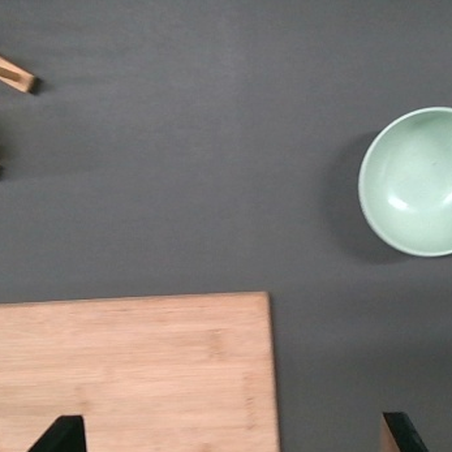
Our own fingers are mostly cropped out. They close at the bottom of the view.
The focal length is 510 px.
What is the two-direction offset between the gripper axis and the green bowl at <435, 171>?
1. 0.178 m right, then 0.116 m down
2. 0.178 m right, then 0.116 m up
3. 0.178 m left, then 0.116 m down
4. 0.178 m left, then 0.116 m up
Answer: 2
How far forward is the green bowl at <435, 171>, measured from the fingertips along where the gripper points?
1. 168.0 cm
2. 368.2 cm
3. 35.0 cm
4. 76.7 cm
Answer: 3
